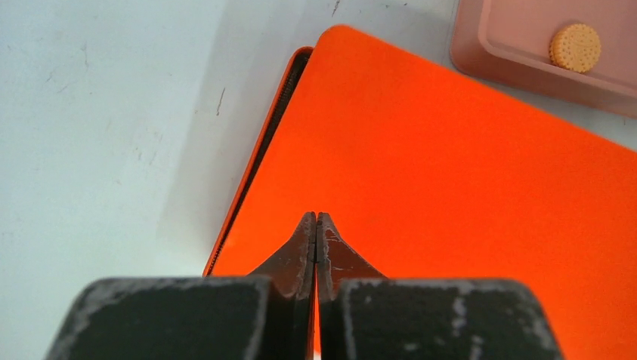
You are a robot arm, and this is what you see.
Operator: which is nearer, point [322, 24] or point [380, 164]
1: point [322, 24]
2: point [380, 164]
Robot: 2: point [380, 164]
Operator: which is nearer, point [25, 63] or point [407, 93]
1: point [25, 63]
2: point [407, 93]
Robot: 2: point [407, 93]
Operator: which is nearer, point [395, 25] or point [614, 332]
1: point [395, 25]
2: point [614, 332]
Robot: 2: point [614, 332]
Operator: Let me know the depth of point [39, 189].
1: 26.8 cm
2: 55.6 cm
Robot: 1: 26.8 cm
